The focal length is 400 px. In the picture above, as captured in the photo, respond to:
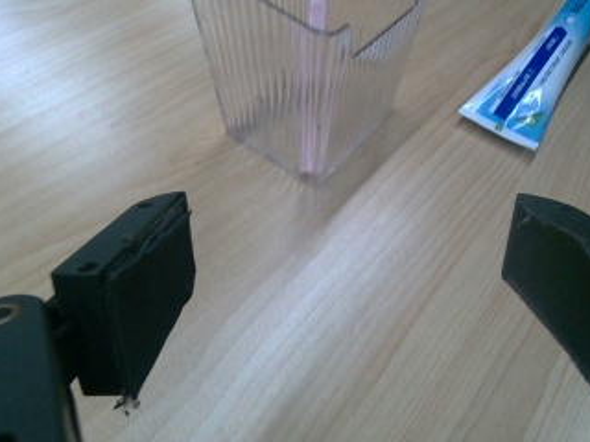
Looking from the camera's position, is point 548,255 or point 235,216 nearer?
point 548,255

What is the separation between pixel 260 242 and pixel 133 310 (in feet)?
0.511

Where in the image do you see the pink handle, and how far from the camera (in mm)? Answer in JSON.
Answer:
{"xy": [310, 102], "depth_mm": 194}

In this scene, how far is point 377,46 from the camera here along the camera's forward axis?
0.201 m

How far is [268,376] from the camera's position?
0.189 m

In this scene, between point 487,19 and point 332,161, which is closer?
point 332,161

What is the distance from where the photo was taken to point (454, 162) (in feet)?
0.864

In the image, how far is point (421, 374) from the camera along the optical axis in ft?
0.616

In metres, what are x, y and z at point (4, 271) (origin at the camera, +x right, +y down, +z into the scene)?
(-0.153, 0.027, 0.220)

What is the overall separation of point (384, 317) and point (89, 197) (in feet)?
0.610

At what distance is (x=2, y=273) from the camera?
220mm

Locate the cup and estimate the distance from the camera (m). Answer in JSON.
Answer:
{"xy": [306, 78], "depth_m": 0.183}

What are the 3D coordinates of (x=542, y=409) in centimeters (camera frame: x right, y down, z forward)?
(11.6, 8.8, 17.7)

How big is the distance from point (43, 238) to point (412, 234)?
20.9cm

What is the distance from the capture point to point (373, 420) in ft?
0.582

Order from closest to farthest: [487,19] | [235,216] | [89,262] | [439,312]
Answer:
[89,262] → [439,312] → [235,216] → [487,19]

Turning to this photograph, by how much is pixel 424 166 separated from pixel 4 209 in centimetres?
25.8

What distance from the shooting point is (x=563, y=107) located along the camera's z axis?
0.972ft

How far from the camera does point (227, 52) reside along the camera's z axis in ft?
0.695
